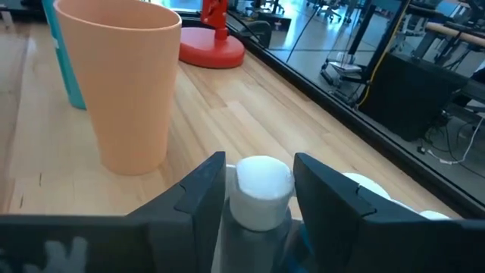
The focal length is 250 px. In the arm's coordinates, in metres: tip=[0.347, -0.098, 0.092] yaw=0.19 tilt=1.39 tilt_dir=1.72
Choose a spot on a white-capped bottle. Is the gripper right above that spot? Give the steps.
White-capped bottle: pixel (261, 189)
Where the gripper would land: (264, 179)
Error right in the picture: about -0.003 m
Error up in the picture: about -0.010 m
Picture right, in the arm's axes = (cos(yaw), sin(yaw)) = (cos(0.19), sin(0.19)) = (0.982, 0.189)
Picture up, in the arm's axes = (-sin(yaw), cos(yaw)) = (-0.189, 0.982)
Move = error right * picture right + error up * picture up = -0.003 * (0.982, 0.189) + (-0.010) * (-0.189, 0.982) = (-0.001, -0.010) m
New position = tip + move = (0.347, -0.098) + (-0.001, -0.010) = (0.346, -0.108) m
Length of the move = sqrt((-0.001)^2 + (-0.010)^2) = 0.010 m
Lined up (within 0.02 m)? 0.010 < 0.02, so yes
